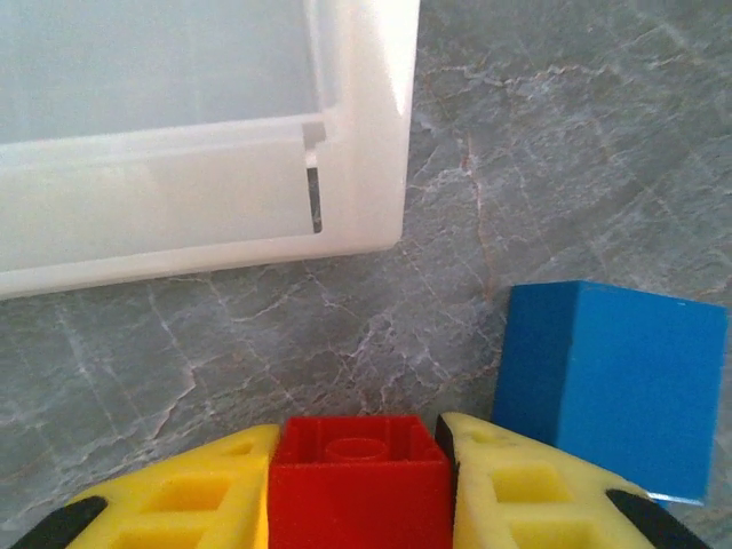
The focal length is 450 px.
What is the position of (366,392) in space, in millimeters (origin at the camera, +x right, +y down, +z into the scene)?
(2, 29, 113)

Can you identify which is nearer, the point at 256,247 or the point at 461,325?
the point at 256,247

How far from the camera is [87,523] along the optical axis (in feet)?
0.188

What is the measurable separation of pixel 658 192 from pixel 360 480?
0.111 meters

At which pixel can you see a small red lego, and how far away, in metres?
(357,480), 0.074 metres

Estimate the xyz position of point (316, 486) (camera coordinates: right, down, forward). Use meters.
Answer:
(-0.007, 0.035, 0.073)

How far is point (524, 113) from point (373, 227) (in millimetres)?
67

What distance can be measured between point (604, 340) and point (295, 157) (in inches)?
2.62

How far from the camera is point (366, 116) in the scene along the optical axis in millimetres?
65

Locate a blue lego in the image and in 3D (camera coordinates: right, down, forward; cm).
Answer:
(606, 383), at (4.7, 2.1, 8.5)

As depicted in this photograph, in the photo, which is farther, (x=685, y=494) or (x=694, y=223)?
(x=694, y=223)

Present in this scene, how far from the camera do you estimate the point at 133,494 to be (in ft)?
0.207

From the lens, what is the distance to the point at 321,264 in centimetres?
11.4

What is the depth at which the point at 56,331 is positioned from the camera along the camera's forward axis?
0.352 feet

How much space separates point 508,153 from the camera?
0.391ft

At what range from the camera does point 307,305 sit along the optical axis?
113 mm

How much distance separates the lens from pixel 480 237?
0.117 metres

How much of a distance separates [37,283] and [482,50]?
117 millimetres
